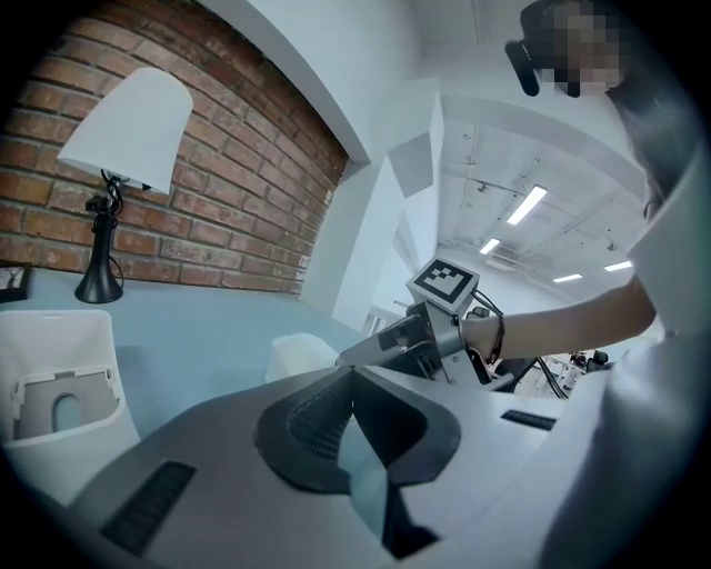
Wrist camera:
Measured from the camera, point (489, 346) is 0.143 metres away.
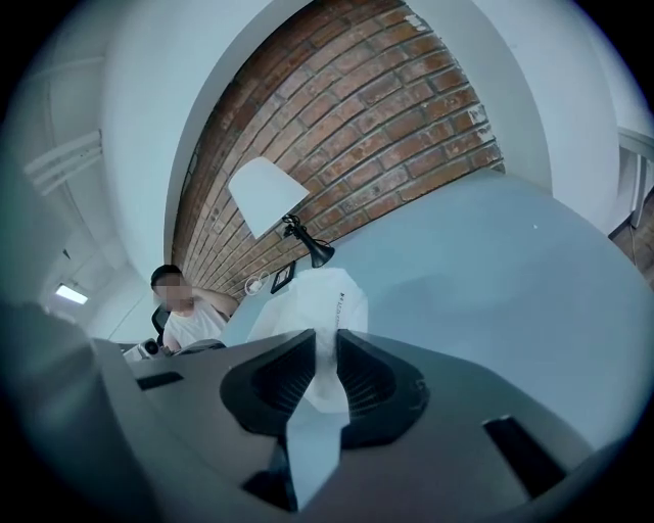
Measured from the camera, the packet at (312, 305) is 0.118 metres away.
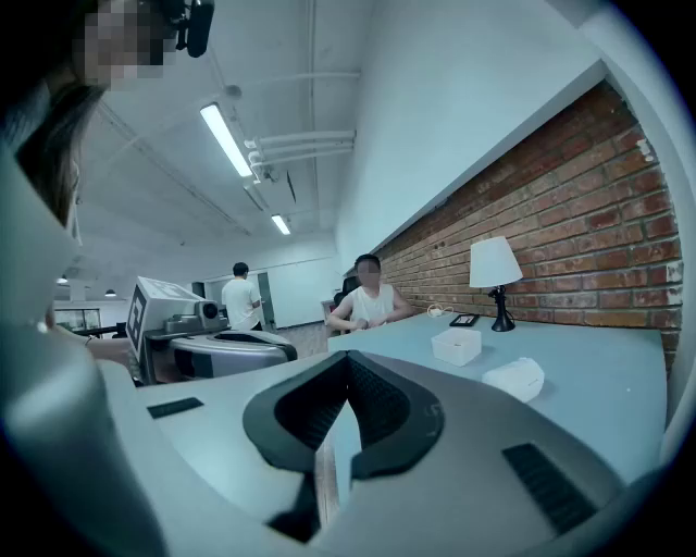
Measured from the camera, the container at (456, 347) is 0.409 metres away.
